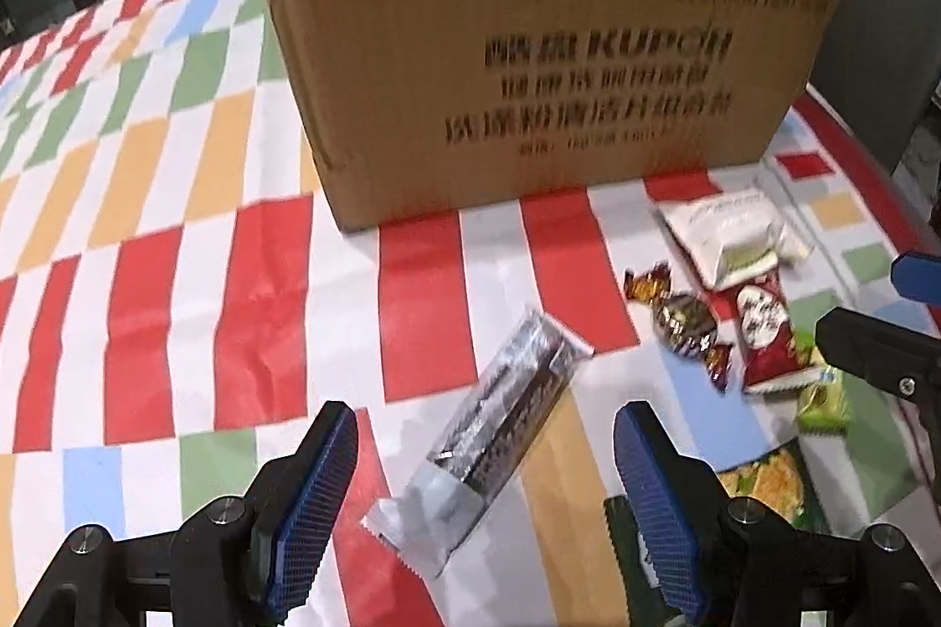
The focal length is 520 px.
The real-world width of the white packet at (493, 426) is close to twenty-eight millimetres.
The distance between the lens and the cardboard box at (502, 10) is one hundred fifty millimetres.
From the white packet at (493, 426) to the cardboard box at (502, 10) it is one hundred thirty-eight millimetres.
